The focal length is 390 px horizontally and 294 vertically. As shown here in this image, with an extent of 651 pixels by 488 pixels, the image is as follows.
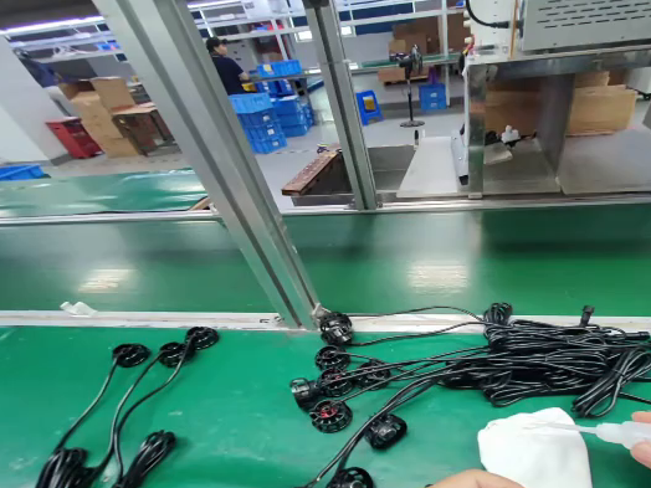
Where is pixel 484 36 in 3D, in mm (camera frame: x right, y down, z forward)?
(362, -606, 917)

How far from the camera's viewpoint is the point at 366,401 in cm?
37.7

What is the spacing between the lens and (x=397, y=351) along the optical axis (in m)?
0.435

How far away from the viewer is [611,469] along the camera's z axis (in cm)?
24.3

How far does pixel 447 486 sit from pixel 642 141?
127.9 cm

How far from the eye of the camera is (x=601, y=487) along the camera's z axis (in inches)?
9.06

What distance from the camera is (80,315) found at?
0.670 meters

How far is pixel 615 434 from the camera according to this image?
221 millimetres

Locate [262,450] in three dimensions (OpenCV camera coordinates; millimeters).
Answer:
(-60, 259, 352)

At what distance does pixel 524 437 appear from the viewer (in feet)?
0.916

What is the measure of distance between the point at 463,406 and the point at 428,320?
0.144 m

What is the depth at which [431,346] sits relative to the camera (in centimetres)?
42.6

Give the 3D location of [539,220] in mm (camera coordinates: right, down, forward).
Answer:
(459, -67, 785)

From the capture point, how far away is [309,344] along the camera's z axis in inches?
19.27
